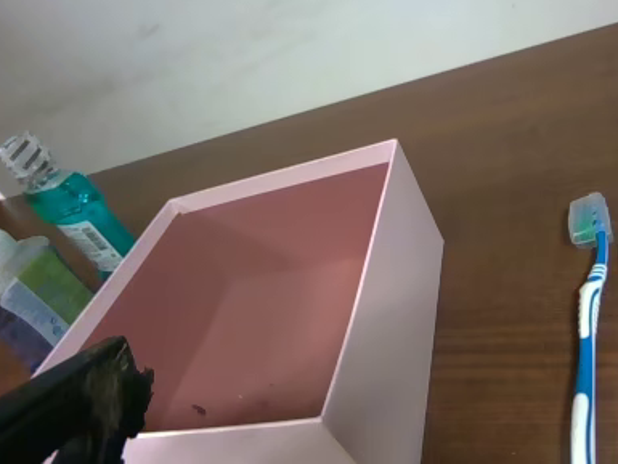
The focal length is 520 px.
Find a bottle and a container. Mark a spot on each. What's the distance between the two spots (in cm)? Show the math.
Bottle: pixel (63, 196), depth ≈ 41.9 cm
Container: pixel (267, 297), depth ≈ 41.1 cm
Gap across the image ≈ 18.5 cm
Depth gap = 41.9 - 41.1 = 0.8 cm
Straight-line distance = sqrt(gap across the image^2 + depth gap^2) = sqrt(18.5^2 + 0.8^2) = 18.5 cm
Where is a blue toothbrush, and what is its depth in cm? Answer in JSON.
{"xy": [588, 209], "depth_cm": 33.1}
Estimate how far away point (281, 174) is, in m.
0.379
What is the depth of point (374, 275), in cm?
25.6
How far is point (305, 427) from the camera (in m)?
0.196
